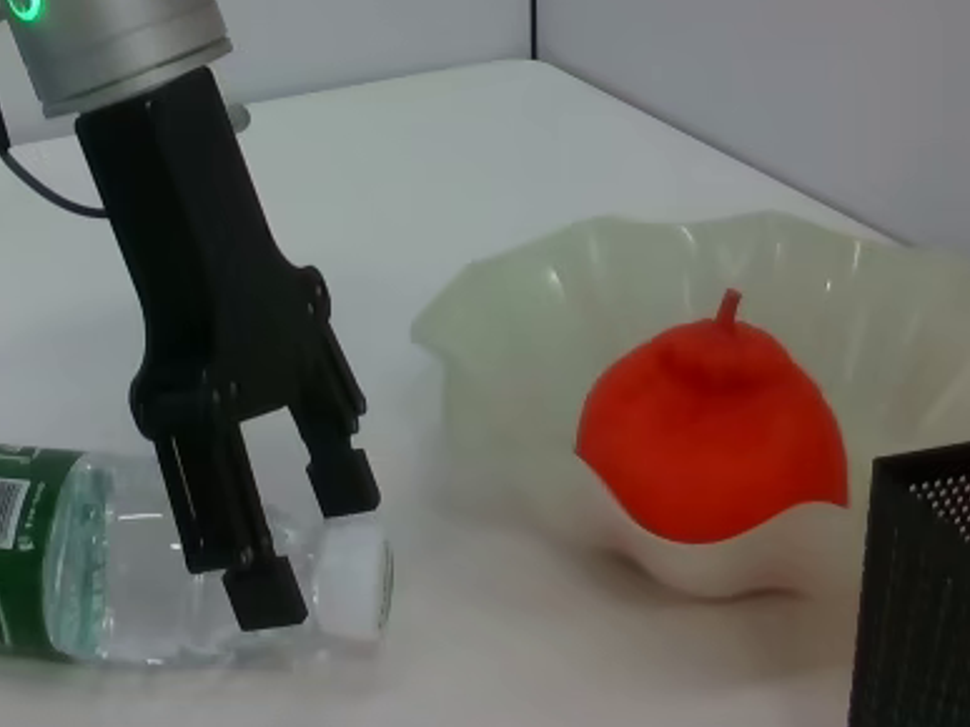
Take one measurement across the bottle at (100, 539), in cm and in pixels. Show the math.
Real size: about 6.1 cm
Edge pixels: (90, 663), (108, 453)
Size in pixels = sqrt((108 - 90)^2 + (663 - 453)^2) = 211 px
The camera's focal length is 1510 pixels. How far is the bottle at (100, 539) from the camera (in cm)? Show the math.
Distance from the camera = focal length * real size / size in pixels = 1510 * 6.1 / 211 = 43.7 cm
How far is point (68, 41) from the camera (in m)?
0.371
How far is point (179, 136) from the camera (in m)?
0.377
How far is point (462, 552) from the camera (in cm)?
51.0
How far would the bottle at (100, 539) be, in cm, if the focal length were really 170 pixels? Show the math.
Distance from the camera = focal length * real size / size in pixels = 170 * 6.1 / 211 = 4.9 cm
